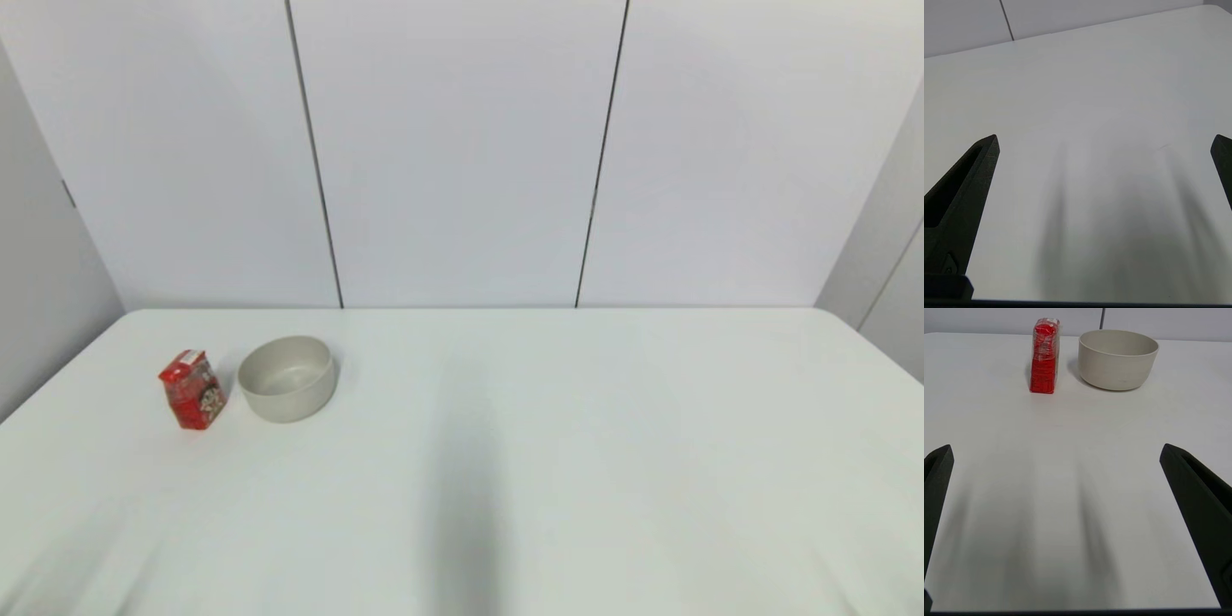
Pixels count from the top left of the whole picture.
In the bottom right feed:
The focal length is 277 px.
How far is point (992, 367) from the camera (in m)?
0.452
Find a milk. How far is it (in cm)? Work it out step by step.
Pixel: (1044, 356)
Edges: (1031, 354), (1058, 356)
Apparent size = sqrt((1058 - 1031)^2 + (356 - 354)^2) = 27 px
True size ≈ 3.3 cm
Distance from the camera = focal length * true size / apparent size = 277 * 3.3 / 27 = 33.9 cm
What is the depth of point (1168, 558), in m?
0.201
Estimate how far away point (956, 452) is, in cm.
28.5
